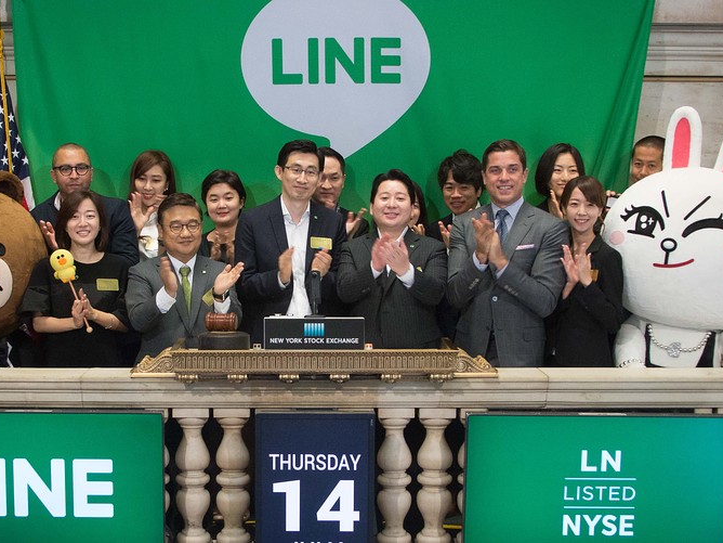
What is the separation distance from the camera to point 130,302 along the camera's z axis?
13.5 ft

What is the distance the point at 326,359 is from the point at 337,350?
0.05m

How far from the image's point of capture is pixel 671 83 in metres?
6.08

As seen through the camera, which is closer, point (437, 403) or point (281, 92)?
point (437, 403)

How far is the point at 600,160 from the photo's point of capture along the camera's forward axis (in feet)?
18.8

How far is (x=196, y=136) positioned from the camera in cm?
569

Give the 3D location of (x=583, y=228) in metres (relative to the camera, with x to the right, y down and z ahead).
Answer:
(0.98, -0.19, 4.22)

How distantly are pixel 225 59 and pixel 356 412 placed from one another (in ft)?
9.85

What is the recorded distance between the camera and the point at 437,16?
566 centimetres

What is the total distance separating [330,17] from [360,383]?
292 cm

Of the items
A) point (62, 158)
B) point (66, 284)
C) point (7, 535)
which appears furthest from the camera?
point (62, 158)

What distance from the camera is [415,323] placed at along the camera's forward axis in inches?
171

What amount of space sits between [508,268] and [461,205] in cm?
109

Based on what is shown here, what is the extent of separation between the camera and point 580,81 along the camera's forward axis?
18.6 ft

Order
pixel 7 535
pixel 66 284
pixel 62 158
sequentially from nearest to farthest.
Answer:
pixel 7 535 → pixel 66 284 → pixel 62 158

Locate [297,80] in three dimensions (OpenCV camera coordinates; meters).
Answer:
(-0.39, -1.15, 5.69)

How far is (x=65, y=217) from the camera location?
4196 millimetres

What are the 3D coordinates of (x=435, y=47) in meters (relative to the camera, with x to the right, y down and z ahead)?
(0.44, -1.34, 5.67)

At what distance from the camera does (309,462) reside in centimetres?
338

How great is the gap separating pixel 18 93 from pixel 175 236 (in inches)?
83.6

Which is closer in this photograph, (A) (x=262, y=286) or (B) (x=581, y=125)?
(A) (x=262, y=286)

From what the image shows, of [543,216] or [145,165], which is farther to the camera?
[145,165]

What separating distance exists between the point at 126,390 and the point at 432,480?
1.18 m
